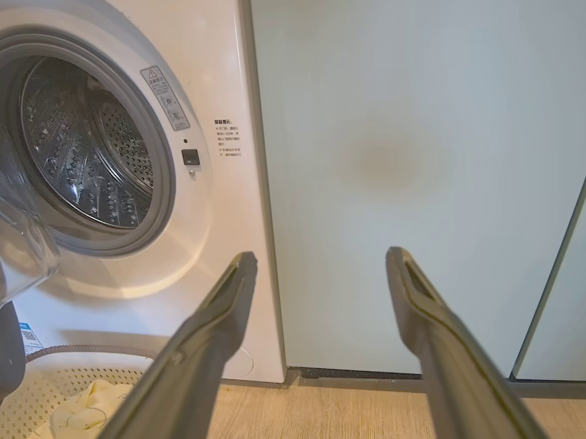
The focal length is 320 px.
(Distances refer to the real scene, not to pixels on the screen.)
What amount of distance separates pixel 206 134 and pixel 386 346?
0.445 metres

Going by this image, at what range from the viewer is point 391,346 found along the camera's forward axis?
21.11 inches

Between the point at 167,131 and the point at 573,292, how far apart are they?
632mm

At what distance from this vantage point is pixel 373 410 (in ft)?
1.946

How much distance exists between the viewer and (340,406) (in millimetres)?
605

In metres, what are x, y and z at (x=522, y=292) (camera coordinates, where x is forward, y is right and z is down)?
(0.444, 0.345, 0.111)

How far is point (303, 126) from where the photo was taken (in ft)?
1.265

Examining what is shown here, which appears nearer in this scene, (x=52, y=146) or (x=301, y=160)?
(x=301, y=160)

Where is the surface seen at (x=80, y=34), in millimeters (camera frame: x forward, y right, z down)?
(393, -259, -225)

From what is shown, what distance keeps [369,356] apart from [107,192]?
1.760 feet

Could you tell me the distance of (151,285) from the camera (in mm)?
569

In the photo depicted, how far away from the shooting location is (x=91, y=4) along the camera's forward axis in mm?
367

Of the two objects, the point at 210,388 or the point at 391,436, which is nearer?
the point at 210,388

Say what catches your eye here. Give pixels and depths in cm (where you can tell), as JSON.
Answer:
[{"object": "basket", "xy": [10, 403]}, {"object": "open drum", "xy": [84, 160], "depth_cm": 54.6}]

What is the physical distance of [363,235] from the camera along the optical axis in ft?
1.450

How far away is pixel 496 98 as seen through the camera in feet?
1.099

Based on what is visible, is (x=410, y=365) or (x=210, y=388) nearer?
(x=210, y=388)

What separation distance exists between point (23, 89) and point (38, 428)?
58.8cm
